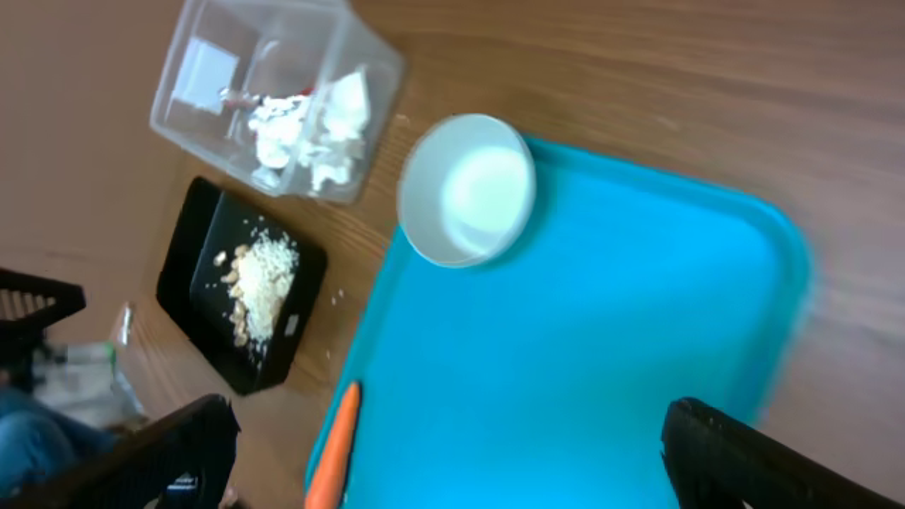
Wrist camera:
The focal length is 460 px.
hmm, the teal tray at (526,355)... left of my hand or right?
The teal tray? right.
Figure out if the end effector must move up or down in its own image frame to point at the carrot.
Shift down, then it points at the carrot.
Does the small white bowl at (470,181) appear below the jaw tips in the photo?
No.
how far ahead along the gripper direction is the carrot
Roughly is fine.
Around 0.22 m to go.
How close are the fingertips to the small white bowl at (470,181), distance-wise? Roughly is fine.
About 0.32 m from the small white bowl.
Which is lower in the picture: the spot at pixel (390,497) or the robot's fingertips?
The spot at pixel (390,497) is lower in the picture.
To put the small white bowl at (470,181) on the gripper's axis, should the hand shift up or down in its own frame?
Go down.
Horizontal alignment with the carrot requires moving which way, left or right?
I'd say left.
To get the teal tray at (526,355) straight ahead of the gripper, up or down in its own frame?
It's down in the gripper's frame.
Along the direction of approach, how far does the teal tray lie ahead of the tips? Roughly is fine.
The teal tray is 0.22 m ahead.
